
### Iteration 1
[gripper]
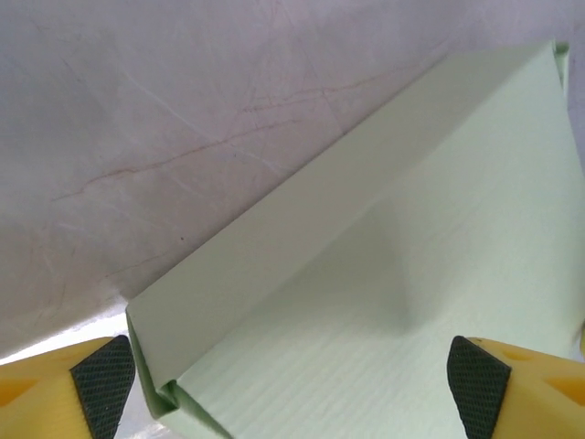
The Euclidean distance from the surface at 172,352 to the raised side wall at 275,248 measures 3 cm.
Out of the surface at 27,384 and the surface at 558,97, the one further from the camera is the surface at 558,97.
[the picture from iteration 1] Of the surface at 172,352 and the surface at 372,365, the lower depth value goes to the surface at 172,352.

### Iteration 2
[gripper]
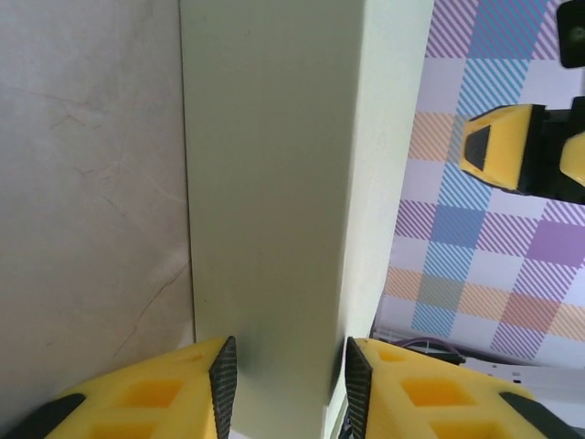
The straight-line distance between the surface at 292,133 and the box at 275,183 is 1 cm.
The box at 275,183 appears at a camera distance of 7 cm.
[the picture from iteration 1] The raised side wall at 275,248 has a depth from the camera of 9 cm.
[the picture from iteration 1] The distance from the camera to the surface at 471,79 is 12 cm.

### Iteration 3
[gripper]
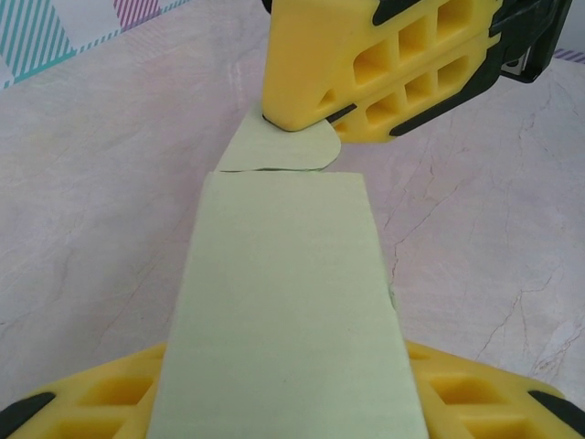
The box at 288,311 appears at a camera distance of 6 cm.
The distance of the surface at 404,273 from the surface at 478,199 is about 10 cm.
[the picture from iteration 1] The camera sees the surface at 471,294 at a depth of 12 cm.
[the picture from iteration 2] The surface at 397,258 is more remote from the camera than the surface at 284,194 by 71 cm.
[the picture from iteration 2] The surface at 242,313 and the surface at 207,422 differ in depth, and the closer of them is the surface at 207,422.
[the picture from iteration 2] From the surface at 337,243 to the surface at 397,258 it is 75 cm.
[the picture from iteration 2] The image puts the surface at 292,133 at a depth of 7 cm.
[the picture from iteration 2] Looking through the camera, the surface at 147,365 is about 7 cm away.
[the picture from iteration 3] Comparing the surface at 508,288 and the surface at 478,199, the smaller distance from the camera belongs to the surface at 508,288.
